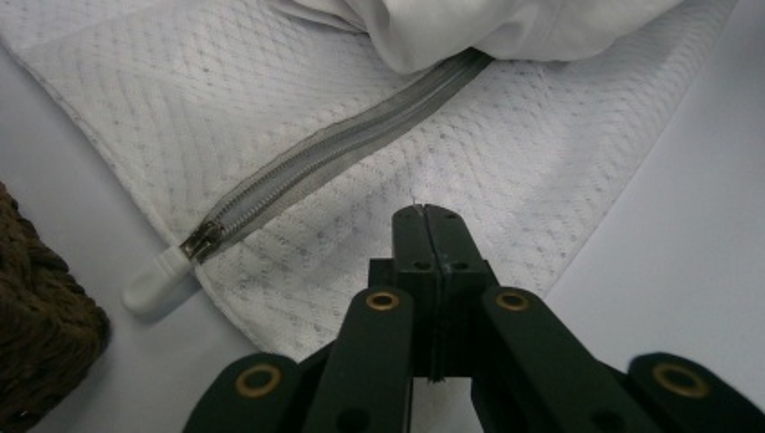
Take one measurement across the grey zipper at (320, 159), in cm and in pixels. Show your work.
Physical size ≈ 14.8 cm
Edge pixels: (125, 306), (467, 49)
Apparent size = sqrt((467 - 125)^2 + (306 - 49)^2) = 428 px
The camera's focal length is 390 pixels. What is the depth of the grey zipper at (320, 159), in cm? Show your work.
Depth = focal length * physical size / apparent size = 390 * 14.8 / 428 = 13.5 cm
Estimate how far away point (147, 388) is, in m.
0.09
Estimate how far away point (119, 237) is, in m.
0.11
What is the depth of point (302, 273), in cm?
9.7
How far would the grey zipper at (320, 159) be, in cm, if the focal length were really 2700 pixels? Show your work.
Depth = focal length * physical size / apparent size = 2700 * 14.8 / 428 = 93.4 cm
